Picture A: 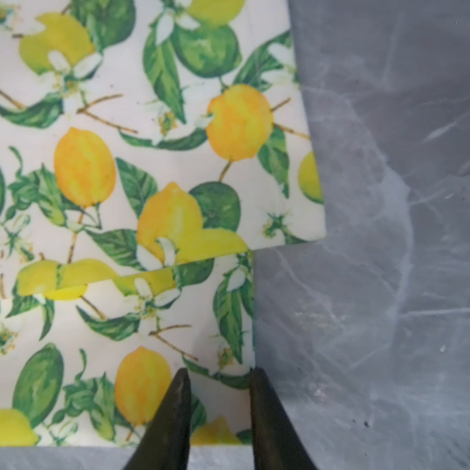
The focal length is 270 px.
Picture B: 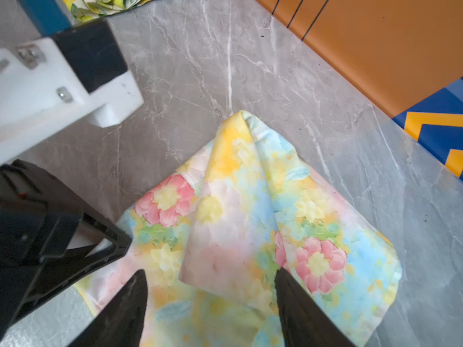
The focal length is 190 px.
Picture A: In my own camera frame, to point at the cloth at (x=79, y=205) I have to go up.
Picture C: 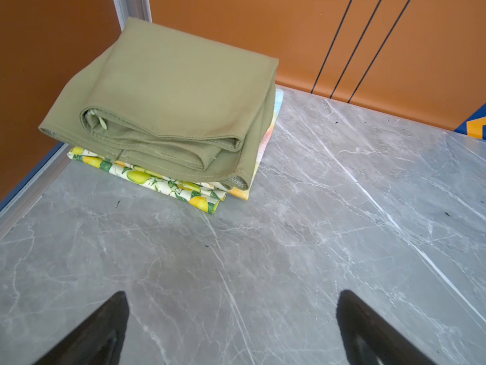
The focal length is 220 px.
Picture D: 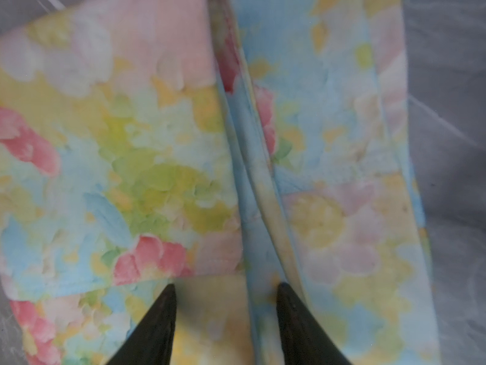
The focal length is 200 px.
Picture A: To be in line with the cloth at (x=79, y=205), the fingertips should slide 5cm left.
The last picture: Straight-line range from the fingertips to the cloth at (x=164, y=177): 6cm.
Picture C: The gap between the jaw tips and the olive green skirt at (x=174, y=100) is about 20cm.
